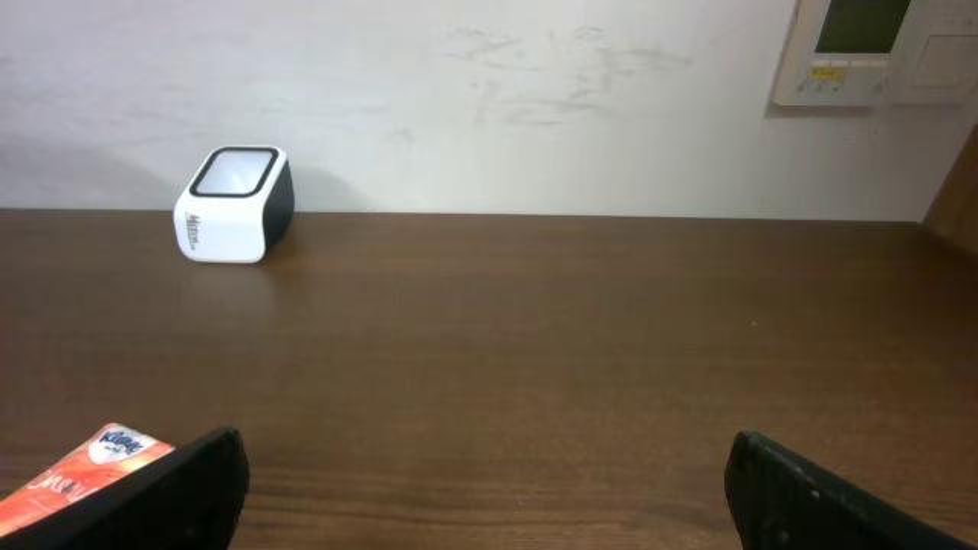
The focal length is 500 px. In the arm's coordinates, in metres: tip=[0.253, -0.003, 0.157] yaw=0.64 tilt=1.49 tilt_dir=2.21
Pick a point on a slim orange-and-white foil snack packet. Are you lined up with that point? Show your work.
Slim orange-and-white foil snack packet: at (119, 449)
Spot straight below the gripper: below the picture
Error right in the picture ≈ -0.198 m
Error up in the picture ≈ 0.119 m
Picture right, in the arm's axes = (cos(yaw), sin(yaw)) = (cos(0.64), sin(0.64)) = (0.802, 0.597)
Picture up, in the arm's axes = (-sin(yaw), cos(yaw)) = (-0.597, 0.802)
Move = error right * picture right + error up * picture up = -0.198 * (0.802, 0.597) + 0.119 * (-0.597, 0.802) = (-0.230, -0.023) m
Target = tip + move = (0.253, -0.003) + (-0.230, -0.023) = (0.023, -0.026) m
Length of the move = sqrt((-0.230)^2 + (-0.023)^2) = 0.231 m
Lined up (within 0.02 m)? 0.231 >= 0.02, so no
